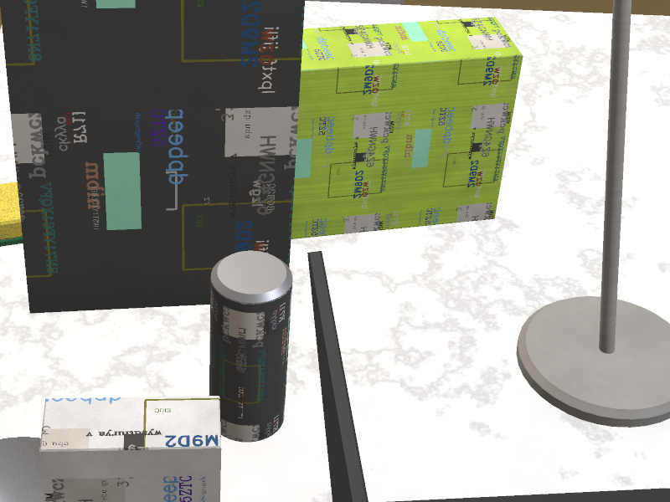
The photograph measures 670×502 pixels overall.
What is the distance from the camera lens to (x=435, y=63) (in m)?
1.038

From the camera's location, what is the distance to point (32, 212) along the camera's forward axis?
0.959 m

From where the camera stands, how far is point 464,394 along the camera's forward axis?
3.208ft

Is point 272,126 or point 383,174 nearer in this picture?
point 272,126

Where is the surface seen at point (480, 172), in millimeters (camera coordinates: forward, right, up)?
(1118, 122, 66)

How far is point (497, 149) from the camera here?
1.107m

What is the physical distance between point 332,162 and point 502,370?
218mm

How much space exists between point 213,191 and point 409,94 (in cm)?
18.5

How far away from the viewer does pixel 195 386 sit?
965 millimetres

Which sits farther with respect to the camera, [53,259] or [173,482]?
[53,259]

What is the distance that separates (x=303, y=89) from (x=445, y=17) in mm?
465

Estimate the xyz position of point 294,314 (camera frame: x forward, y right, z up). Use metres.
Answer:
(1.036, -0.032, -0.049)

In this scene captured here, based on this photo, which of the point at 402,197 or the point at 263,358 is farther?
the point at 402,197

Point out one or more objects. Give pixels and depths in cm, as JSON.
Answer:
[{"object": "box", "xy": [402, 125], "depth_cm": 106.7}]

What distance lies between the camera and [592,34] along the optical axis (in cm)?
143.5

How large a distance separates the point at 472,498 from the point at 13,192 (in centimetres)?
46.7

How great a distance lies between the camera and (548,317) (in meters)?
1.026

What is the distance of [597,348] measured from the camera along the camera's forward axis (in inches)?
39.41
